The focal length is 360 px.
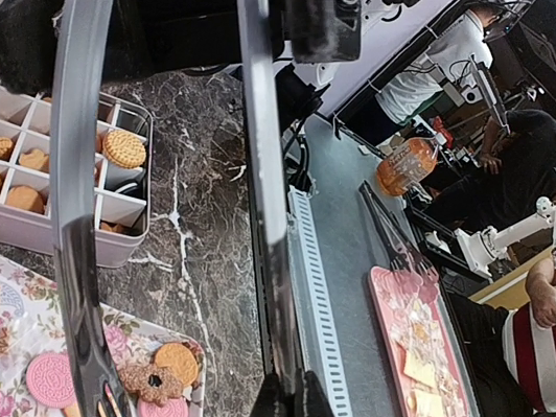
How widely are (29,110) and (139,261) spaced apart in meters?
0.19

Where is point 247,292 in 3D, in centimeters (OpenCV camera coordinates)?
(-3.6, 9.8, 41.5)

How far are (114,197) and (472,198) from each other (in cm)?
171.5

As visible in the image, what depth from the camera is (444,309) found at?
2.394 ft

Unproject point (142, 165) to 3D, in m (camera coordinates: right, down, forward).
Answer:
(-0.139, -0.043, 0.350)

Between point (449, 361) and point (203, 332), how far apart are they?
1.655 feet

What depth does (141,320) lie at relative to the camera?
0.29m

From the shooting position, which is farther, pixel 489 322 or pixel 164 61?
pixel 489 322

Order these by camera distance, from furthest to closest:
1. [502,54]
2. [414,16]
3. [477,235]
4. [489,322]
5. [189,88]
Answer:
[502,54] > [477,235] > [489,322] > [414,16] > [189,88]

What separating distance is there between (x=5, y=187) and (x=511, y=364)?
109.8 cm

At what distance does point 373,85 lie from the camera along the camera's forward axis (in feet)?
2.72

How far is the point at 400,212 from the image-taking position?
87.2 centimetres

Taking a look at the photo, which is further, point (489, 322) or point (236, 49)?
point (489, 322)

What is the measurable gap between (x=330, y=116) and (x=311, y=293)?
568mm

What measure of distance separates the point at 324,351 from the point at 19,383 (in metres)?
0.35

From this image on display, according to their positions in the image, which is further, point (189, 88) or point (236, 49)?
point (189, 88)

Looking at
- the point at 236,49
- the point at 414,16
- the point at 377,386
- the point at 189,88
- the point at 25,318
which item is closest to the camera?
the point at 236,49

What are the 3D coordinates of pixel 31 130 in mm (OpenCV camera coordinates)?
(-244, -75, 292)

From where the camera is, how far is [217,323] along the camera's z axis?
14.27 inches

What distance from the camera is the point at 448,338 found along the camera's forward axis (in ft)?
2.18

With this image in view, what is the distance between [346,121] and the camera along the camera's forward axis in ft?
3.01

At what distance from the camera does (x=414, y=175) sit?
0.83 metres

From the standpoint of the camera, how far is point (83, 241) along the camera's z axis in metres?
0.07
